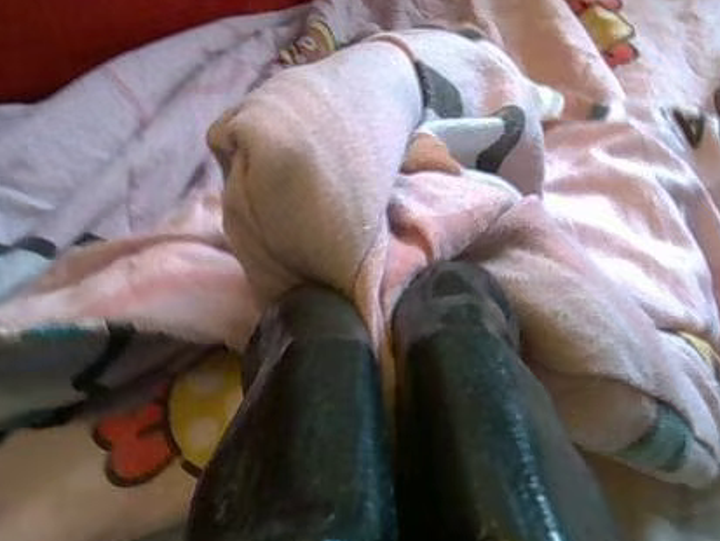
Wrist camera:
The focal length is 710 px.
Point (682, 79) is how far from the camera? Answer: 0.557 metres.
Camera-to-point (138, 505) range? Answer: 0.289 metres.
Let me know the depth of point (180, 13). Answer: 0.557 metres.
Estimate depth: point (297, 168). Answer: 0.089 metres.
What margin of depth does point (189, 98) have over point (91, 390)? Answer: 0.180 metres.
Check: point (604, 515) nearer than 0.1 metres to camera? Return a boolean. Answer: True
